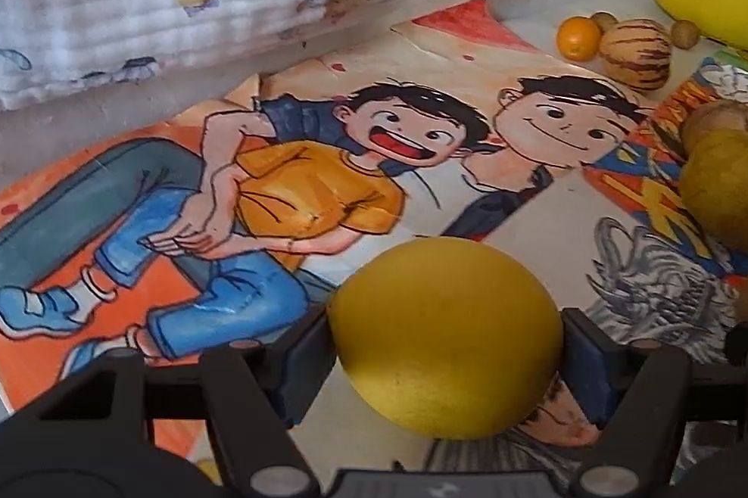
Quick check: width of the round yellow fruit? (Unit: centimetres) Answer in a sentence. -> Width-wise, the round yellow fruit comes in at 5.5 cm.
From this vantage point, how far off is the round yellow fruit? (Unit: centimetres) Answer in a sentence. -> The camera sees the round yellow fruit at a depth of 12.7 cm.
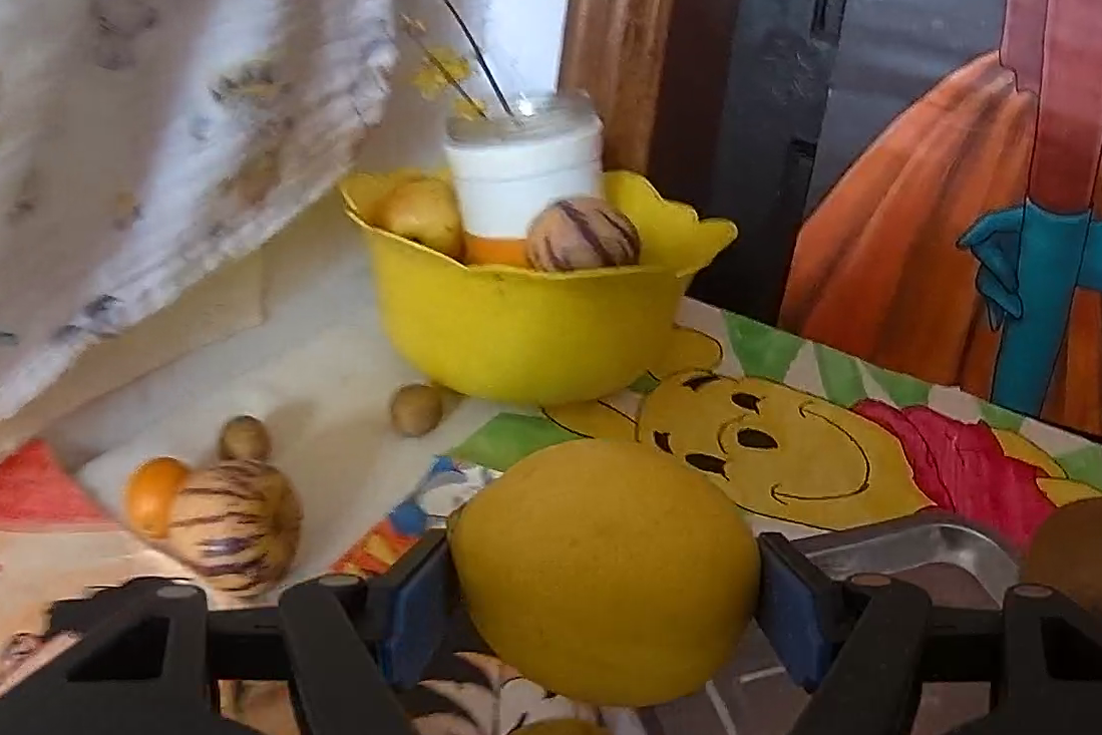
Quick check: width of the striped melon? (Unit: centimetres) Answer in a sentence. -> Width-wise, the striped melon comes in at 3.5 cm.
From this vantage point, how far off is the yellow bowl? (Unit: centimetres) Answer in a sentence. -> The camera sees the yellow bowl at a depth of 35.2 cm.
